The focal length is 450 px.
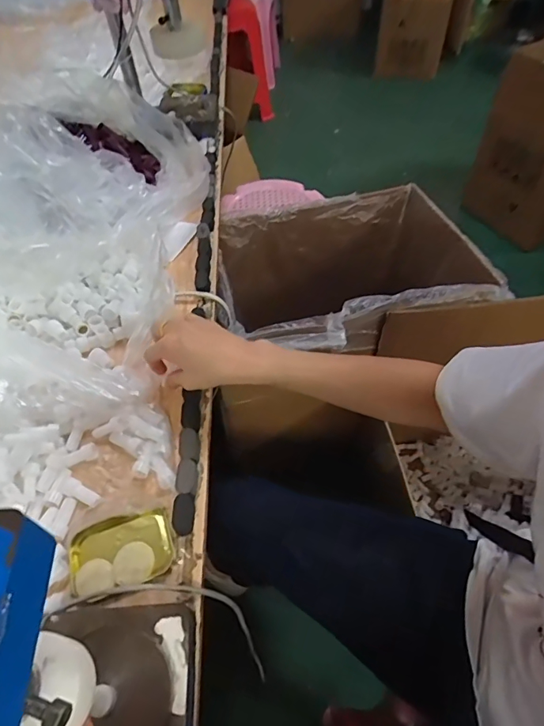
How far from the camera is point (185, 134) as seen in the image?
868 millimetres

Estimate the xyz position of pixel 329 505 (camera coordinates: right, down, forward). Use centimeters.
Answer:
(7.7, 19.1, 59.8)

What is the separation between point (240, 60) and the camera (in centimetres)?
214.4

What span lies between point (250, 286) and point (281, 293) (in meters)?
0.082

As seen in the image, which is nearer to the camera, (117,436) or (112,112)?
(117,436)

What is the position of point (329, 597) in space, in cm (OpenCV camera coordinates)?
(7.5, 30.7, 58.4)

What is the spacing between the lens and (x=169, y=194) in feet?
2.100

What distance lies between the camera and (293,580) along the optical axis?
0.605 metres

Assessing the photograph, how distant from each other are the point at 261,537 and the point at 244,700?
1.688 ft

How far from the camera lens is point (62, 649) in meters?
0.248

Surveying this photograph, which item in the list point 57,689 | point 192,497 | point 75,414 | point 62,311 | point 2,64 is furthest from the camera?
point 2,64

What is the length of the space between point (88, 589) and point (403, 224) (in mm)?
965

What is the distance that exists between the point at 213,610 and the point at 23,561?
863 millimetres

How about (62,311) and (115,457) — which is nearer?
(115,457)

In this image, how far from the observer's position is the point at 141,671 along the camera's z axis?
34.6cm

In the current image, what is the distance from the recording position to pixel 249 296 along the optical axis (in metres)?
1.065

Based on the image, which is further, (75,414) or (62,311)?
(62,311)

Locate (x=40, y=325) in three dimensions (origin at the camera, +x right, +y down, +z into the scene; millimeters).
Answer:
(-302, -49, 583)

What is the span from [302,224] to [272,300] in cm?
20.7

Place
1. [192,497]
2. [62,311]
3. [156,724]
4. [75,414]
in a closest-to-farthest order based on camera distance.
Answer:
[156,724] → [192,497] → [75,414] → [62,311]

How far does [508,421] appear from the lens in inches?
14.54

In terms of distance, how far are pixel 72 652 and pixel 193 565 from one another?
189mm

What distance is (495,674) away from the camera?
432 millimetres
